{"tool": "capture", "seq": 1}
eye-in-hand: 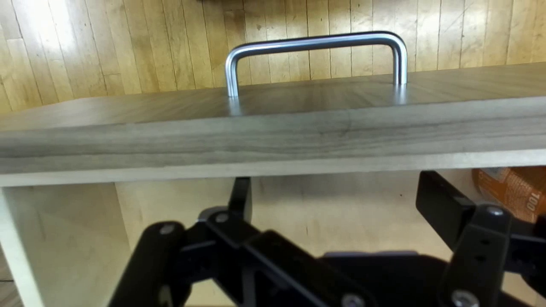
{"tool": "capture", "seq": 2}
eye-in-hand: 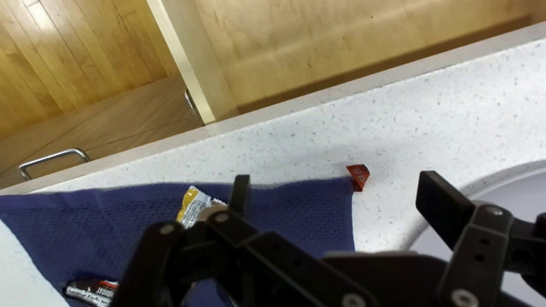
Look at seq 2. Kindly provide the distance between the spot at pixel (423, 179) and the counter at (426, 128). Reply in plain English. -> Between the spot at pixel (423, 179) and the counter at (426, 128), the distance is 100 mm.
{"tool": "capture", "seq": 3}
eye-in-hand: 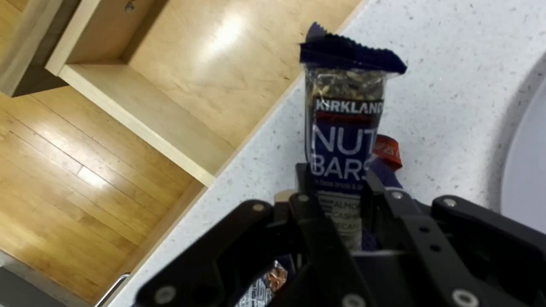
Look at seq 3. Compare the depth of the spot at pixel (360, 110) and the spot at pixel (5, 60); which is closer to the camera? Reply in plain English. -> Of the spot at pixel (360, 110) and the spot at pixel (5, 60), the lower depth value goes to the spot at pixel (360, 110).
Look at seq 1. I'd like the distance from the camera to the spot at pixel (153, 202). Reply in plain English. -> As far as I can tell, the spot at pixel (153, 202) is 266 mm from the camera.
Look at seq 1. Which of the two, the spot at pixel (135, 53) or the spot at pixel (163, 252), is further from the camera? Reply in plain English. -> Of the spot at pixel (135, 53) and the spot at pixel (163, 252), the more remote from the camera is the spot at pixel (135, 53).
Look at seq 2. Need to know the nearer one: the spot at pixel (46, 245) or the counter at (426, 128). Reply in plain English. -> When the spot at pixel (46, 245) and the counter at (426, 128) are compared by distance to the camera, the closer is the counter at (426, 128).
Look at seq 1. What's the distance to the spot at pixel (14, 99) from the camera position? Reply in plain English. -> Looking through the camera, the spot at pixel (14, 99) is about 1025 mm away.
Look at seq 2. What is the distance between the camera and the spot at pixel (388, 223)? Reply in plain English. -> The camera is separated from the spot at pixel (388, 223) by 282 mm.
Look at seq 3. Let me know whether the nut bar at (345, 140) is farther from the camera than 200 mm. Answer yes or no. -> no
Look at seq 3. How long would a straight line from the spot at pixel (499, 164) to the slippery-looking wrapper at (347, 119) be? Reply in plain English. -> The actual distance between the spot at pixel (499, 164) and the slippery-looking wrapper at (347, 119) is close to 140 mm.
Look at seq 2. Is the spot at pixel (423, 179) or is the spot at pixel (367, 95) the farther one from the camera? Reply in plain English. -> Seen from the camera, of the spot at pixel (423, 179) and the spot at pixel (367, 95) the further one is the spot at pixel (367, 95).
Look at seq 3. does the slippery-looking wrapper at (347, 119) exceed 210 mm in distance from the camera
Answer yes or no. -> no
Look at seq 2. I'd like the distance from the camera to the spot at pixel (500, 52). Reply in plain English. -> As far as I can tell, the spot at pixel (500, 52) is 210 mm from the camera.
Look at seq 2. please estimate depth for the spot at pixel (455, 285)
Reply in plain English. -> The depth at the spot at pixel (455, 285) is 72 mm.
